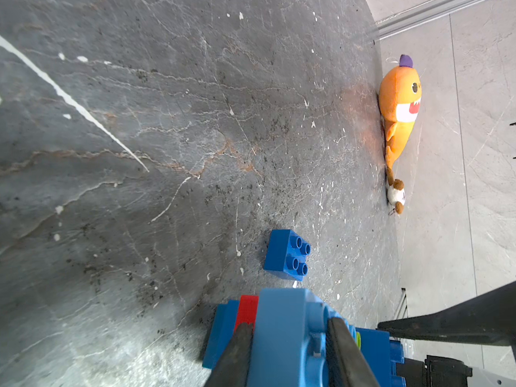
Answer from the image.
Is the red block at [250, 300] to the gripper's left or to its right? Left.
How far ahead, along the approach direction, is the red block at [250, 300] from the gripper fingers? Roughly is fine. 3 centimetres.
